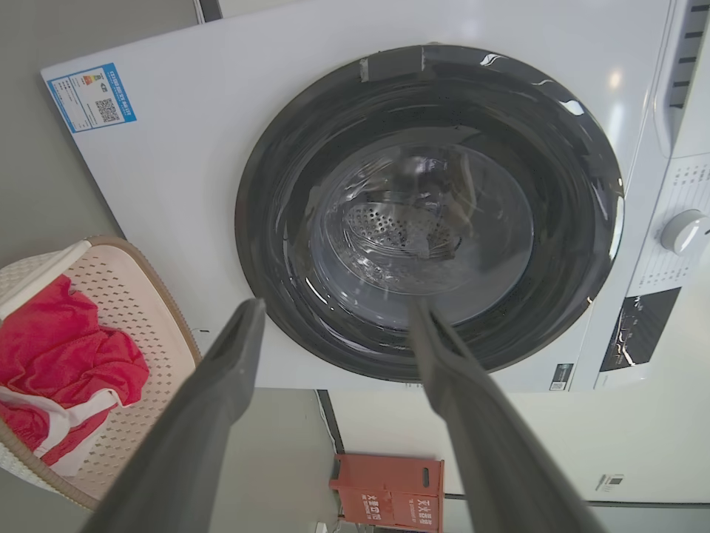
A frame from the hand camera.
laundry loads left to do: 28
> Quick one: the red box at (387, 491) nearer the lens than pixel (381, 182)?
no
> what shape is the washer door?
The washer door is round.
> Tell me the distance from the viewpoint to pixel (31, 239).
roughly 18.2 in
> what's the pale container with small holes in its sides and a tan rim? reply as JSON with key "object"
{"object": "laundry basket"}
> Is pixel (541, 212) more in the foreground than pixel (363, 400)?
yes
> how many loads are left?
28 loads
> What is the distance between the camera and pixel (382, 389)?
roughly 27.7 in
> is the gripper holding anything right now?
no, nothing held
